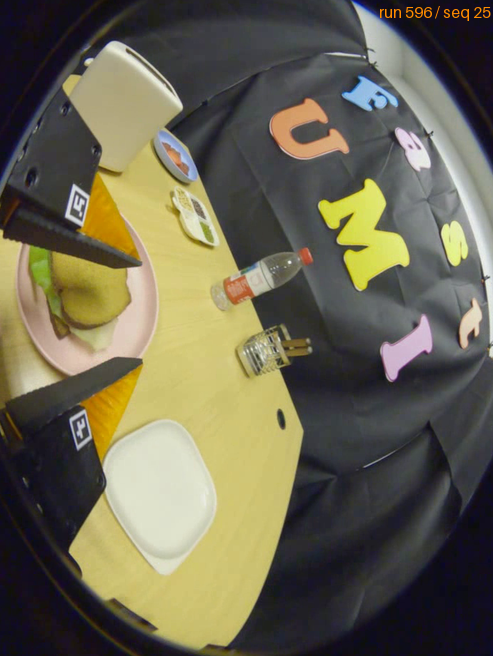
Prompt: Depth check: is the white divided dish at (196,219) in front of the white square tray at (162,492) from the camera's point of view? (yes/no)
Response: no

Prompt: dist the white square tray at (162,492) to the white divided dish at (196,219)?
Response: 53.3 centimeters

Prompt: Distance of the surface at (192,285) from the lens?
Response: 40.5 centimeters

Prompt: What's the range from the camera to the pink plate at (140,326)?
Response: 22.3 centimeters

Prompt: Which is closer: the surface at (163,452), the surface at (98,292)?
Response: the surface at (98,292)

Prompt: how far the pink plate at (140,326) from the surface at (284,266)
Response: 30.8 centimeters

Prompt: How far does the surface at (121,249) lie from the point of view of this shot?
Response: 11.2 centimeters

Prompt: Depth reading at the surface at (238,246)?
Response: 80.5 centimeters

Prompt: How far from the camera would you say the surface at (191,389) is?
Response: 30.1 centimeters

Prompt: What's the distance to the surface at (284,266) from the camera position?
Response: 41.5 centimeters

